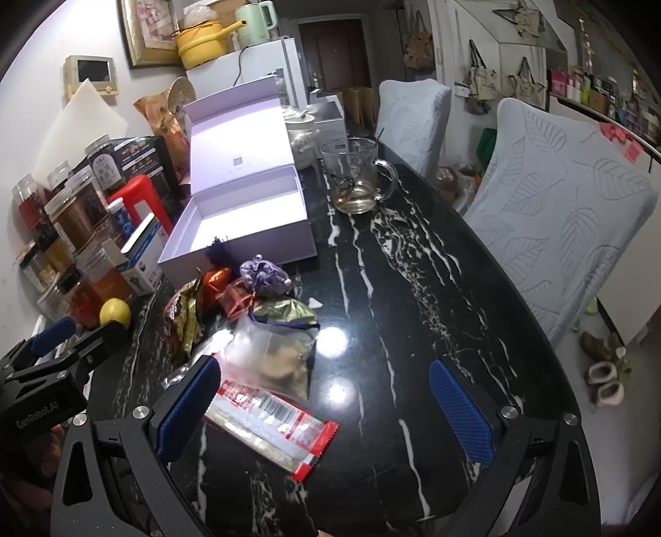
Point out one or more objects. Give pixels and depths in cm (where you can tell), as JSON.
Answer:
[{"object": "glass mug", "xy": [357, 178]}, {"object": "black marble table", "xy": [393, 298], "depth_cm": 27.6}, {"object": "lemon", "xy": [115, 312], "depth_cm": 27.3}, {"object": "red-and-white flat packet", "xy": [273, 426], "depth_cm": 18.3}, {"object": "open white box", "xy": [244, 215], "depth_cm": 45.8}, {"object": "purple drawstring pouch", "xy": [265, 278], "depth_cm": 24.5}]

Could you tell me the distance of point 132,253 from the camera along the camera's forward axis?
0.308 metres

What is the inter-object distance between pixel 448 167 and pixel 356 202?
175.4 cm

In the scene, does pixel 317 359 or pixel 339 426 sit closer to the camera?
pixel 339 426

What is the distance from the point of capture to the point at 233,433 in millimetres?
178

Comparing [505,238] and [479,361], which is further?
[505,238]

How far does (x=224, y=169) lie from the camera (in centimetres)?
45.9

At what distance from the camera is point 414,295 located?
273 millimetres

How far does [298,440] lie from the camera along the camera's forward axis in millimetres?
176

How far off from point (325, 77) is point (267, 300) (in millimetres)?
4073

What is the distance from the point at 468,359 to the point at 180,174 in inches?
26.49

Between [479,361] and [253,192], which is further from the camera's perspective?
[253,192]

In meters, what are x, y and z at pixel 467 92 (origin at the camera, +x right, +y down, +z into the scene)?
(1.106, -1.472, 1.334)

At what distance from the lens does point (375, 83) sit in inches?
113.60

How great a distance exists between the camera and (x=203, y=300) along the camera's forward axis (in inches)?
11.38

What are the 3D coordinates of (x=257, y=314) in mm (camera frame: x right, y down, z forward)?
(-69, 33, 251)

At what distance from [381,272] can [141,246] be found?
36.9cm

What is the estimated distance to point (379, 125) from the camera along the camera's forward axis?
87.0 centimetres
